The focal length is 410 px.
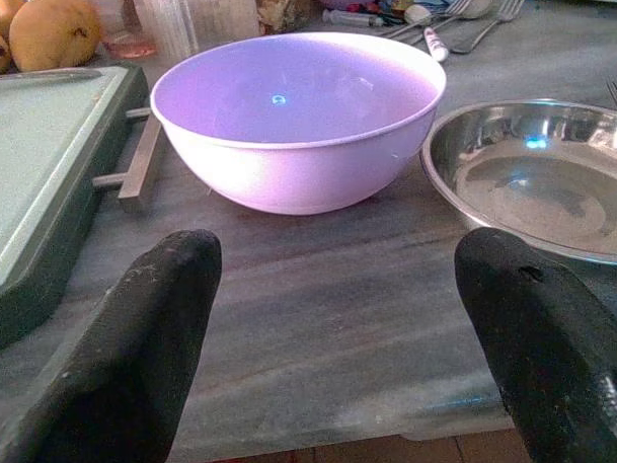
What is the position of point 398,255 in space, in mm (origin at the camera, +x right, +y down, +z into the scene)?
(41, 11, 184)

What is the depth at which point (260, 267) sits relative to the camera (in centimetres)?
18.4

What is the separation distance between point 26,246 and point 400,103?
0.188 metres

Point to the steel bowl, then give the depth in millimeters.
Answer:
(538, 179), 215 millimeters

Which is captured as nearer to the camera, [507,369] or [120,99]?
[507,369]

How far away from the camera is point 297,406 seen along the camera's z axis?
0.137m

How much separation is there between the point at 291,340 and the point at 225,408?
3.3cm

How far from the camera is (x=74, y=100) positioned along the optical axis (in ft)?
0.984

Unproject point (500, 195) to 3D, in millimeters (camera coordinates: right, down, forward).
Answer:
(99, -19, 208)

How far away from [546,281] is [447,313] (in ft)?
0.309

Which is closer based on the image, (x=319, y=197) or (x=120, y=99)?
(x=319, y=197)

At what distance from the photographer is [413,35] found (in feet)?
1.391

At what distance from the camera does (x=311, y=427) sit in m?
0.133

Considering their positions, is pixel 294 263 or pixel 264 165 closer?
pixel 264 165

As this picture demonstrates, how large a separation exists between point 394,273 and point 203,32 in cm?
26.3

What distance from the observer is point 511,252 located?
8.2 cm

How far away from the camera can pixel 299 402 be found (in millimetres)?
138

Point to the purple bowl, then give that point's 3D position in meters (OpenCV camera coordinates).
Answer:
[291,119], at (-0.010, -0.067, 0.244)

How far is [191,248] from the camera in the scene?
84mm
